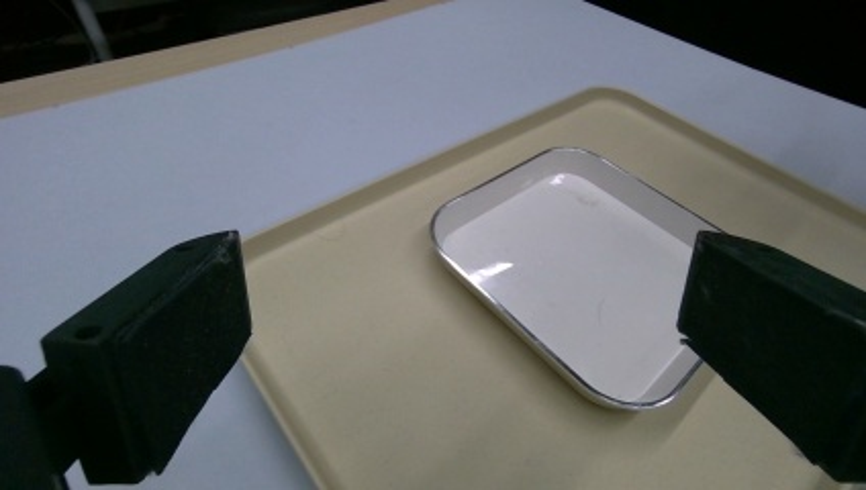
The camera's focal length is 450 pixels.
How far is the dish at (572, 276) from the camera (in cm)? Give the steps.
Real span ~ 15.8 cm
Opposite edges: (502, 172), (694, 353)
Span in the image = sqrt((694 - 502)**2 + (353 - 172)**2) = 264 px
Distance from the camera = focal length * real span / span in the image = 450 * 15.8 / 264 = 26.9 cm
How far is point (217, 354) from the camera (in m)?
0.072
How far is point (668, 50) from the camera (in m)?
0.505
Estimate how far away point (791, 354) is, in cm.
7.0
